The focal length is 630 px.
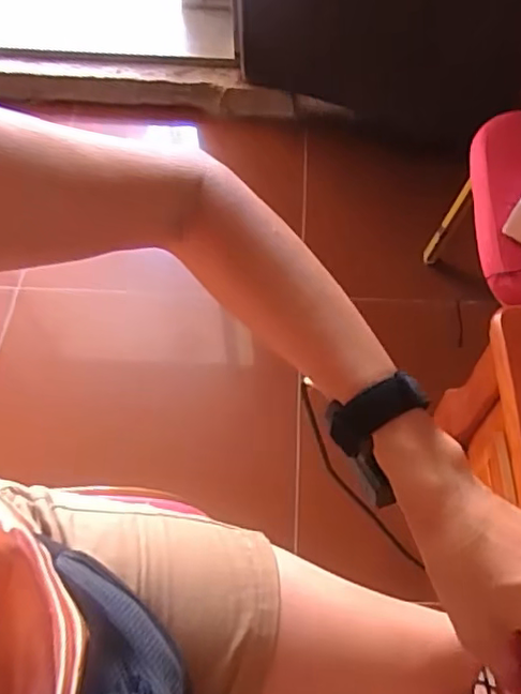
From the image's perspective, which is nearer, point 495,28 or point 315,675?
point 315,675

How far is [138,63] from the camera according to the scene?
57.77 inches

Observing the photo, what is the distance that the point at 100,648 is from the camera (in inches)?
18.19

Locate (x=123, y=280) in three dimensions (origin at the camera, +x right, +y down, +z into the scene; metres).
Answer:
(-0.256, -0.137, 1.228)

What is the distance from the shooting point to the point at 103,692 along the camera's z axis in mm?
452

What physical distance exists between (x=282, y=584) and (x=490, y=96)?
1.44m

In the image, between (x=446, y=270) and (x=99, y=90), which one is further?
(x=99, y=90)

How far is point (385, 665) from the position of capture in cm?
53.7

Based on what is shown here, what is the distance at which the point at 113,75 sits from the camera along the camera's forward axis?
1.46 m

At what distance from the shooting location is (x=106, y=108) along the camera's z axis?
1.45 metres

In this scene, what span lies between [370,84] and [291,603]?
4.895 ft

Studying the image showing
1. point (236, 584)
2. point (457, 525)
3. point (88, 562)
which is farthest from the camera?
point (236, 584)

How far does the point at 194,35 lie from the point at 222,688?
4.859 feet

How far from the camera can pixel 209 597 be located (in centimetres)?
53.8

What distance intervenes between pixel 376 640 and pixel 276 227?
375 mm

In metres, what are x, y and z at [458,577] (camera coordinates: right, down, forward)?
(0.104, 0.118, 0.327)

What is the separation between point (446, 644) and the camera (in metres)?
0.54

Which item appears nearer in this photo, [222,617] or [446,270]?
[222,617]

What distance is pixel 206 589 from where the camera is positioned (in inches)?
21.27

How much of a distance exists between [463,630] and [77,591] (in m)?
0.27

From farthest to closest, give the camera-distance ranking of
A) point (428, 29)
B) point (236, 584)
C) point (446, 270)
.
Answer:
point (428, 29) → point (446, 270) → point (236, 584)

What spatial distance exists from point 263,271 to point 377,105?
1.56 meters

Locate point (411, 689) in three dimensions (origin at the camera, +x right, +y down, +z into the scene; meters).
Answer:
(0.130, 0.285, 0.546)
